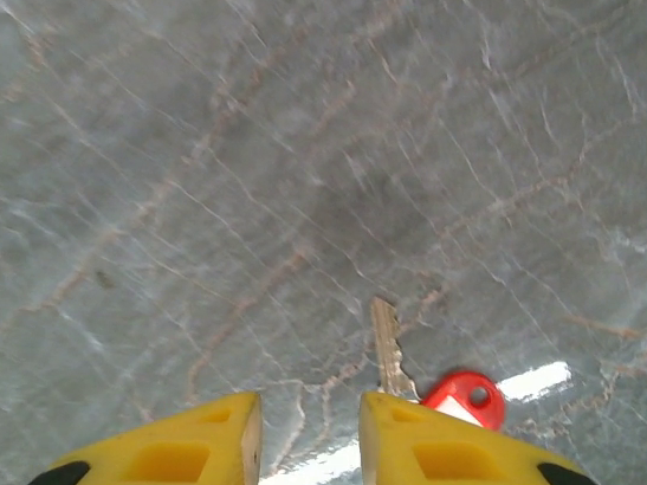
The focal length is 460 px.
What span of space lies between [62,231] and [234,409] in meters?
0.115

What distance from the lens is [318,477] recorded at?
0.154 meters

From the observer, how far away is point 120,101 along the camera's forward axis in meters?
0.154

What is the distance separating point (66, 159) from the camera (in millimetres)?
157

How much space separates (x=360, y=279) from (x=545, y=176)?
6.4 centimetres

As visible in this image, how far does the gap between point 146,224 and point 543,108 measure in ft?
0.432

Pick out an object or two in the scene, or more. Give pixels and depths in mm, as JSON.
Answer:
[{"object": "red-tagged key", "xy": [465, 399], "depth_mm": 144}]

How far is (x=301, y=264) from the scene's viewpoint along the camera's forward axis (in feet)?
0.492

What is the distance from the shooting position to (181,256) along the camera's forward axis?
155 millimetres

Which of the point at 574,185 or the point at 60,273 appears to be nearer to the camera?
the point at 574,185

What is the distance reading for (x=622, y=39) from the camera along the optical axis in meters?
0.135

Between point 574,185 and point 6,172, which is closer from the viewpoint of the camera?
point 574,185

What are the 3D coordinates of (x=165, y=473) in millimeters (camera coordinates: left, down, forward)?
(25, 37, 72)

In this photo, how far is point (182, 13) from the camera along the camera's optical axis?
15.0 centimetres

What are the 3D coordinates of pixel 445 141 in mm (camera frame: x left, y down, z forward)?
(-37, -31, 143)

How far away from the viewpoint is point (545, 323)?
0.142 meters
